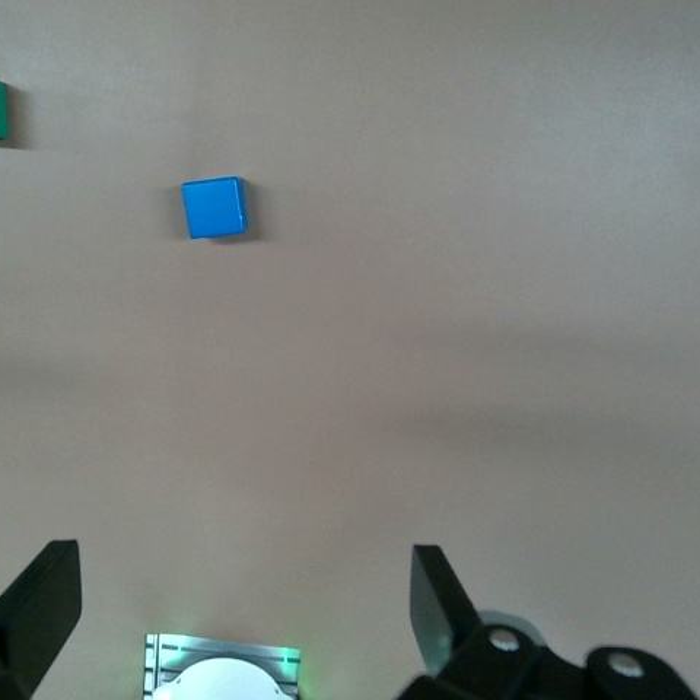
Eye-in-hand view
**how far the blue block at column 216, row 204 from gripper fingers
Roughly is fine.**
0.39 m

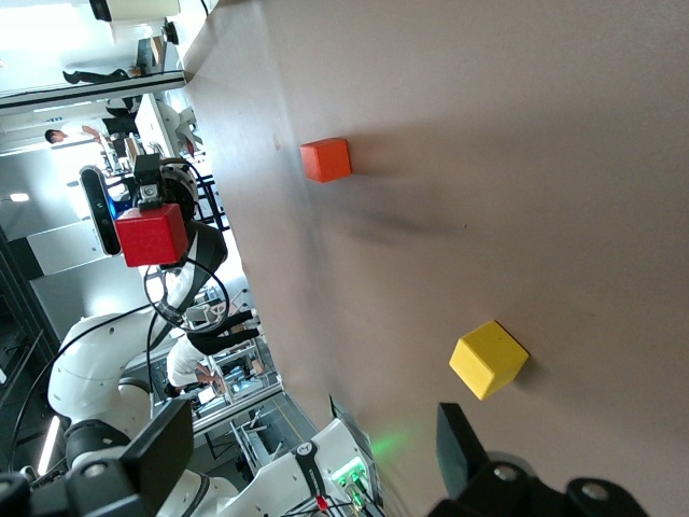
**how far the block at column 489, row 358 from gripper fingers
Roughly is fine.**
0.28 m

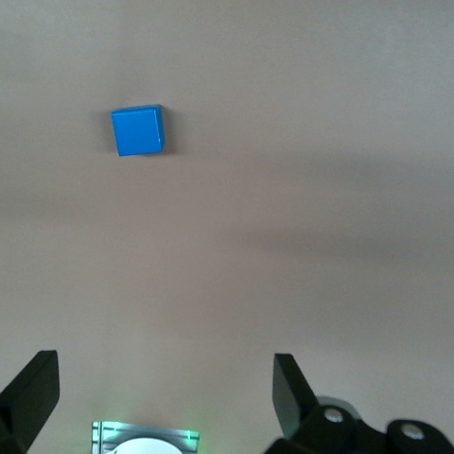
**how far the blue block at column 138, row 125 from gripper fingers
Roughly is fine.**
0.30 m

